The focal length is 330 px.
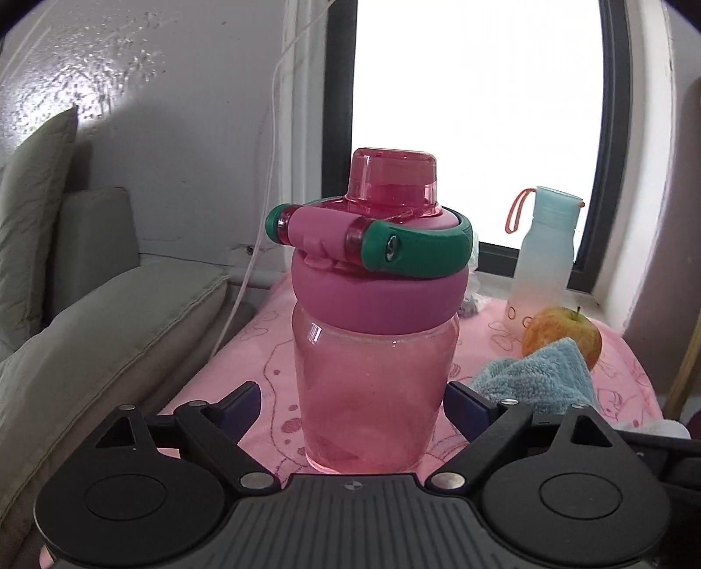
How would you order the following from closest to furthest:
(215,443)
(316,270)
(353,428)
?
(215,443) → (316,270) → (353,428)

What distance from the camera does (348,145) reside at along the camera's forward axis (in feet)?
1.585

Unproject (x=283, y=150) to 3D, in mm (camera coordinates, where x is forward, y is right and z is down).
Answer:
(405, -100, -212)

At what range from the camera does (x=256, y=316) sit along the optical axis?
38.7cm

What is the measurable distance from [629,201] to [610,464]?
511 mm

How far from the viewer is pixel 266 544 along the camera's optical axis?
0.138ft

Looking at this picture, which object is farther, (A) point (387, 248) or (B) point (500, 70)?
(B) point (500, 70)

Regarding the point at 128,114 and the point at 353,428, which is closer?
the point at 353,428

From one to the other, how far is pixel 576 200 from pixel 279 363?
1.104 ft

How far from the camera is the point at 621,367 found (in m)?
0.285

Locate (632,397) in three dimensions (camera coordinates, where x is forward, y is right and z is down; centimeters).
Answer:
(24.2, 28.6, 9.4)

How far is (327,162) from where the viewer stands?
49.4cm

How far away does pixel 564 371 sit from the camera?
0.576ft

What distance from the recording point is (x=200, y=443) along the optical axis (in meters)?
0.072

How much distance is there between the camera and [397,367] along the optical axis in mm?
107

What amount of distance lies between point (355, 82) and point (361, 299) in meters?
0.501

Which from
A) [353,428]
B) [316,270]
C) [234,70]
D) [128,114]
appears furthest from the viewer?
[128,114]

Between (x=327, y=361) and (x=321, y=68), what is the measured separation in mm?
494

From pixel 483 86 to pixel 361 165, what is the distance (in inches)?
18.41

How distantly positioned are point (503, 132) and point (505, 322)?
300 mm

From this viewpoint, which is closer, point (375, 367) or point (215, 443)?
point (215, 443)

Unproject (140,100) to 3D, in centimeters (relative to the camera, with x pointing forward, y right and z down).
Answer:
(40.1, -38.4, -36.7)

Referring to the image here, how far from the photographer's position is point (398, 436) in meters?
0.122
